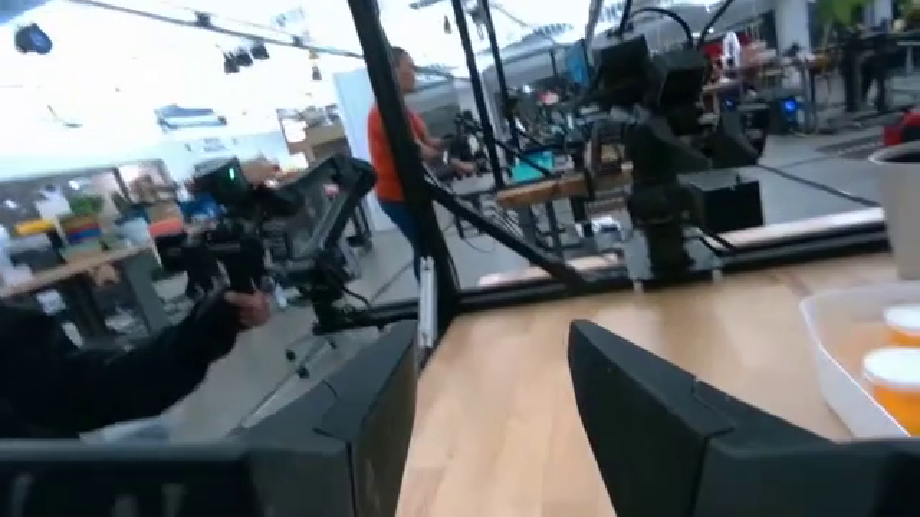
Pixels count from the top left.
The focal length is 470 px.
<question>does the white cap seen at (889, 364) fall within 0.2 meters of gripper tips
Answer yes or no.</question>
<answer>no</answer>
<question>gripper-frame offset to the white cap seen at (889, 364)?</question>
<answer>right 0.271 meters, then down 0.118 meters, then forward 0.166 meters</answer>
